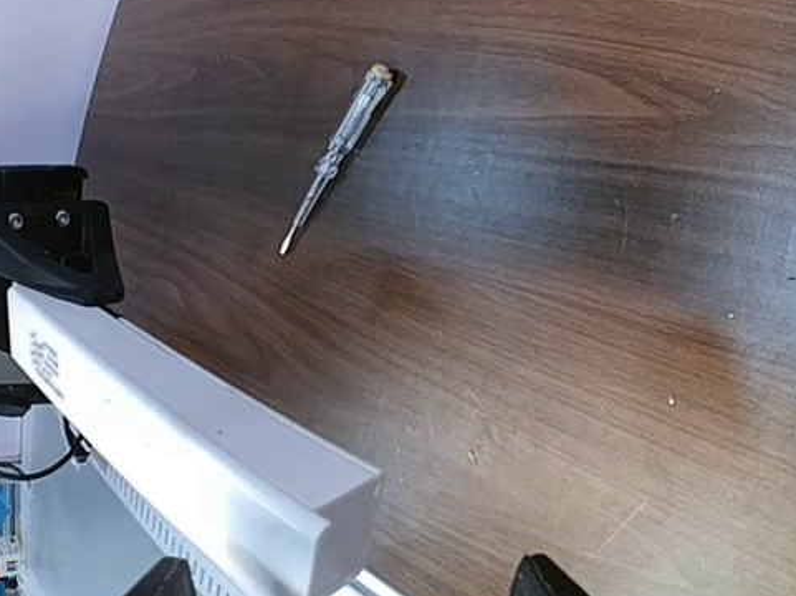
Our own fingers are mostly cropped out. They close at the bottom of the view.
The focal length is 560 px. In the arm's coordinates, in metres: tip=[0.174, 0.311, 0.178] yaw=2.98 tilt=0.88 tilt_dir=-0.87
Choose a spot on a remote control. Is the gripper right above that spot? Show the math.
Remote control: pixel (303, 517)
Spot straight below the gripper: (353, 590)
Offset right in the image ≈ -0.004 m
Offset up in the image ≈ 0.016 m
Image right, in the arm's axes = (cos(yaw), sin(yaw)) = (cos(2.98), sin(2.98)) = (-0.987, 0.161)
Image up, in the arm's axes = (-sin(yaw), cos(yaw)) = (-0.161, -0.987)
Move = offset right × image right + offset up × image up = -0.004 × (-0.987, 0.161) + 0.016 × (-0.161, -0.987) = (0.001, -0.016) m
New position = tip + move = (0.174, 0.311) + (0.001, -0.016) = (0.175, 0.295) m
Length of the move = √(0.001² + (-0.016)²) = 0.016 m
Lined up (within 0.02 m)? 0.016 < 0.02, so yes
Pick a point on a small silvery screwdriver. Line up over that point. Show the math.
Small silvery screwdriver: pixel (340, 158)
Spot straight below the gripper: (353, 590)
Offset right in the image ≈ -0.148 m
Offset up in the image ≈ 0.158 m
Image right, in the arm's axes = (cos(yaw), sin(yaw)) = (cos(2.98), sin(2.98)) = (-0.987, 0.161)
Image up, in the arm's axes = (-sin(yaw), cos(yaw)) = (-0.161, -0.987)
Move = offset right × image right + offset up × image up = -0.148 × (-0.987, 0.161) + 0.158 × (-0.161, -0.987) = (0.121, -0.180) m
New position = tip + move = (0.174, 0.311) + (0.121, -0.180) = (0.295, 0.131) m
Length of the move = √(0.121² + (-0.180)²) = 0.217 m
Already lined up (within 0.02 m)? 0.217 ≥ 0.02, so no
